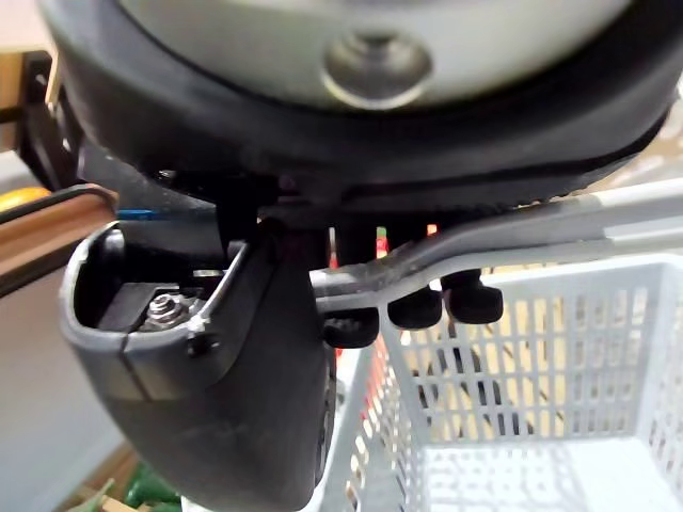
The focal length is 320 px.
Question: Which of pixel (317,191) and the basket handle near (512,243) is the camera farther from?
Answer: Looks like the basket handle near (512,243).

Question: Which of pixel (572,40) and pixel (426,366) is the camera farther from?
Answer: Looks like pixel (426,366).

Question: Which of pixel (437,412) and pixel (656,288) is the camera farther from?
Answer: Looks like pixel (437,412).

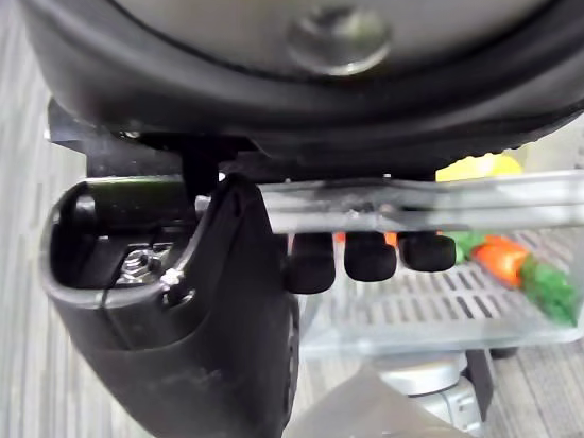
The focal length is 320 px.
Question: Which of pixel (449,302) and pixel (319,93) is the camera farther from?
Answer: Looks like pixel (449,302).

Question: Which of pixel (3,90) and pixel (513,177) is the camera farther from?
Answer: Looks like pixel (3,90).

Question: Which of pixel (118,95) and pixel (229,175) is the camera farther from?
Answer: Looks like pixel (229,175).

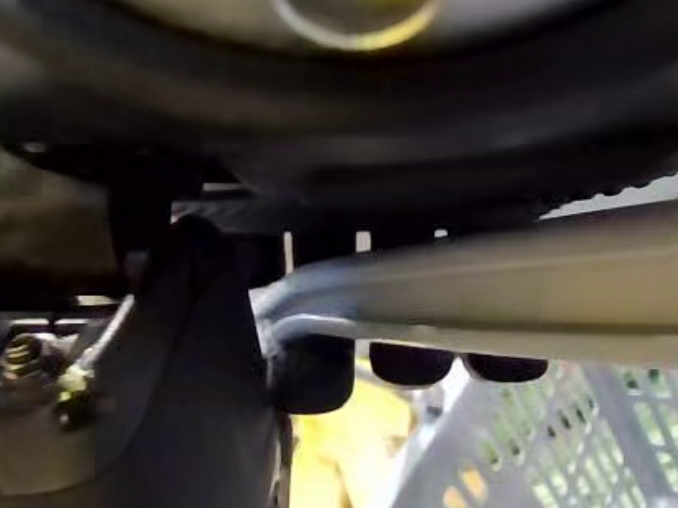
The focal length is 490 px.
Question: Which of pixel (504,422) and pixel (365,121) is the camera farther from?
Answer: Looks like pixel (504,422).

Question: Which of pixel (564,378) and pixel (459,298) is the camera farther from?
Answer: Looks like pixel (564,378).

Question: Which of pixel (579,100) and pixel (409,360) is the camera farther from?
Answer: Looks like pixel (409,360).

